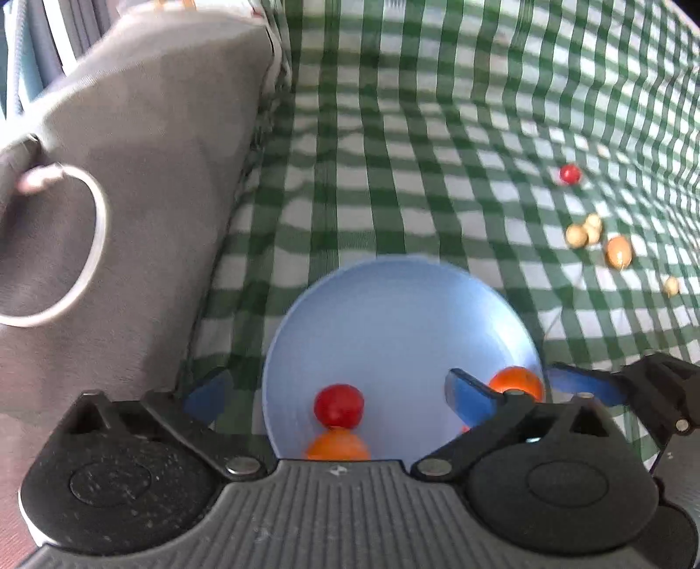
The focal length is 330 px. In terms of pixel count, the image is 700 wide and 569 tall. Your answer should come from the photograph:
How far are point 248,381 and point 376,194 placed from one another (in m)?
0.214

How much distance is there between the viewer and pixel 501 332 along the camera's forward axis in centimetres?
23.0

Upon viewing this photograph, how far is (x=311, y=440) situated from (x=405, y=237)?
19.1 cm

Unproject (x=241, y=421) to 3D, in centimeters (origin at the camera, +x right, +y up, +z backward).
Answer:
(-6.5, -8.4, -19.2)

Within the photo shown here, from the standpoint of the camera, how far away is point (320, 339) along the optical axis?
8.66 inches

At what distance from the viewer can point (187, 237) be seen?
188mm

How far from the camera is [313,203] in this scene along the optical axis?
0.978ft

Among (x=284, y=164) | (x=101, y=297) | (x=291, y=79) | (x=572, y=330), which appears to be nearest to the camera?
(x=101, y=297)

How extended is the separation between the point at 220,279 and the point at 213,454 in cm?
20.1

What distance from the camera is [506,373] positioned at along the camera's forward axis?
0.639ft

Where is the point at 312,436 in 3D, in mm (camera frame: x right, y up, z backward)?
(-18, -88, -185)

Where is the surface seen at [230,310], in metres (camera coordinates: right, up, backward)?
(-0.082, -0.014, -0.232)

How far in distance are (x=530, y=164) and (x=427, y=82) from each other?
0.655ft

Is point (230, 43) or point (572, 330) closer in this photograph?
point (230, 43)

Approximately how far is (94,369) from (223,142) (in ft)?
0.667

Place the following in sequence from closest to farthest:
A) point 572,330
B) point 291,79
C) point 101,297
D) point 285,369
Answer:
1. point 101,297
2. point 285,369
3. point 572,330
4. point 291,79

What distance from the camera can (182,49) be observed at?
0.173 m

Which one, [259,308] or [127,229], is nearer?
[127,229]

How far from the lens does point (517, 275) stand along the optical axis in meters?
0.280

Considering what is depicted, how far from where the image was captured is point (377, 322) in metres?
0.236

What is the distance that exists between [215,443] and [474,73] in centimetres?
56.3

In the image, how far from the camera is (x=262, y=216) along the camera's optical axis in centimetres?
28.4

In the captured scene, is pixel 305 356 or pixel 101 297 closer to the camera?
pixel 101 297
